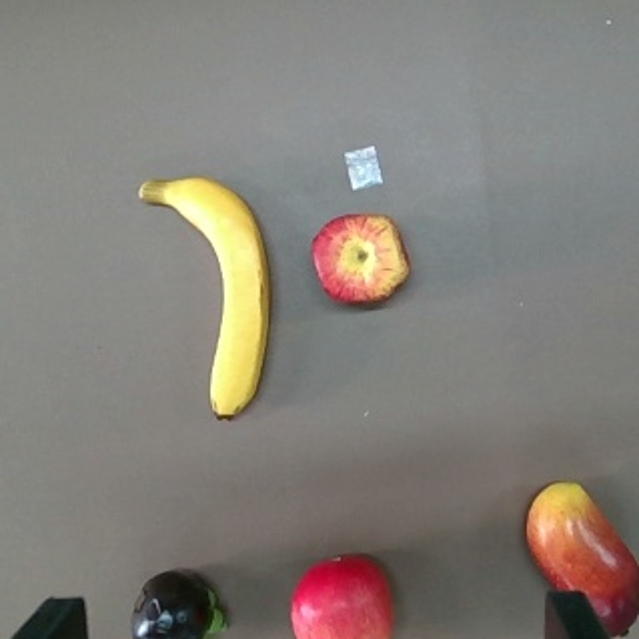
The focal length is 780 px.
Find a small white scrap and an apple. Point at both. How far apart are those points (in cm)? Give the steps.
Small white scrap: at (361, 161), depth ≈ 59.6 cm
Apple: at (357, 249), depth ≈ 54.1 cm
Gap in the image plane ≈ 7.3 cm
Depth gap = 59.6 − 54.1 = 5.5 cm
Total distance = √(gap in the image plane² + depth gap²) = √(7.3² + 5.5²) = 9.1 cm
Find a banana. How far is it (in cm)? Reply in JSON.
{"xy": [211, 205], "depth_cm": 57.3}
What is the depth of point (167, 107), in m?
0.60
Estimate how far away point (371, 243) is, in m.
0.54
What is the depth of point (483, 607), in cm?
61.1
